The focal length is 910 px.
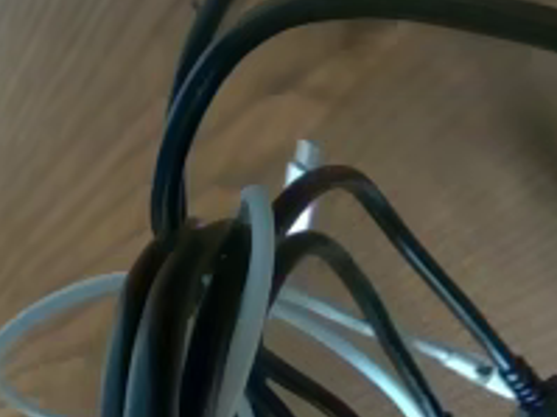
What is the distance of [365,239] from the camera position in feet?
0.981

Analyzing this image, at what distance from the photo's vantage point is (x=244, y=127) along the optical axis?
1.022 feet

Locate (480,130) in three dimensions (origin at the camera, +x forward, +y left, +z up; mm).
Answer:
(258, -52, 20)

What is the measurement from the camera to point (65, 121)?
0.376 m

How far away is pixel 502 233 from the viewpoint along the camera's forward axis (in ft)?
0.878

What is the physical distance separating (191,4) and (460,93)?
97mm

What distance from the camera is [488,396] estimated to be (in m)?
0.295

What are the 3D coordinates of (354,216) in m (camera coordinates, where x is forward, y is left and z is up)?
(0.298, -0.023, -0.003)

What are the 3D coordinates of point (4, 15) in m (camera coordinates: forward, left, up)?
(0.372, 0.114, 0.081)

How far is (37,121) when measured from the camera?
1.281 ft

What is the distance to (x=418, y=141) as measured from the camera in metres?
0.271

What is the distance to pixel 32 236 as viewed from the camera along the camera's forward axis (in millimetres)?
437

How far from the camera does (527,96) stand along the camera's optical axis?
245 mm
